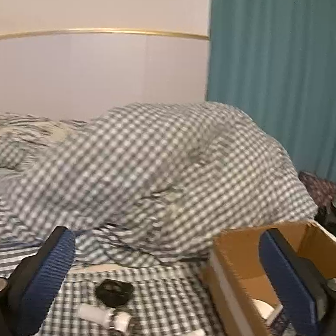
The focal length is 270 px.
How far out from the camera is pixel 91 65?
1202mm

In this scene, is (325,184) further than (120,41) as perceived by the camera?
Yes

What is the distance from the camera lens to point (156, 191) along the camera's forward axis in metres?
0.564

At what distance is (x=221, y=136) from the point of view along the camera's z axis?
2.207ft

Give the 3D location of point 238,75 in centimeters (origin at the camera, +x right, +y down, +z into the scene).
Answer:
(42.0, -54.3, 146.2)

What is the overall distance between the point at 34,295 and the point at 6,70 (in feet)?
4.487

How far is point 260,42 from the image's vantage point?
4.607ft

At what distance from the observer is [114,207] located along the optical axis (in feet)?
1.752

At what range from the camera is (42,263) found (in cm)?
8.8

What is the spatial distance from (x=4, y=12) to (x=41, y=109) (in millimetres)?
566

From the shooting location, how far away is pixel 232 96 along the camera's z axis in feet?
4.944

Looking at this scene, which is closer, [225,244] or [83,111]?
[225,244]

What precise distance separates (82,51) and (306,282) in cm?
132.8

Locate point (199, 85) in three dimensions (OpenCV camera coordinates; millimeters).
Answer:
(167, -440, 1379)

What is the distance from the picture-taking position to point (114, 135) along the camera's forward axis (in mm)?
523

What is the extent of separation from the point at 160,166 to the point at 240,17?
1.226m

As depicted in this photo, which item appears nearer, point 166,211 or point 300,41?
point 166,211

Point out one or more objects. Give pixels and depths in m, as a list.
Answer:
- heaped checked duvet [112, 174]: 0.514 m
- small white bottle [103, 316]: 0.411 m
- open cardboard box [233, 299]: 0.365 m
